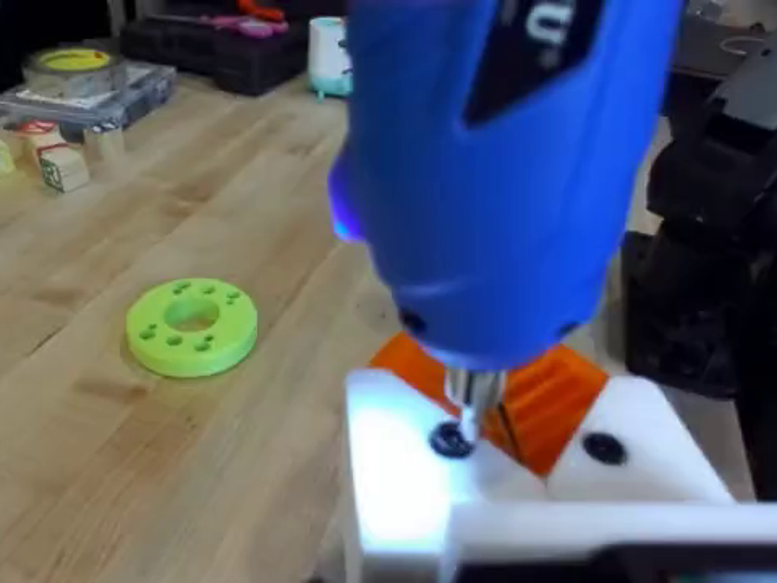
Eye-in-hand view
[INFO] estimated depth of the green disc at pixel (x=191, y=321): 41.9 cm
[INFO] object width the green disc at pixel (x=191, y=321): 8.5 cm
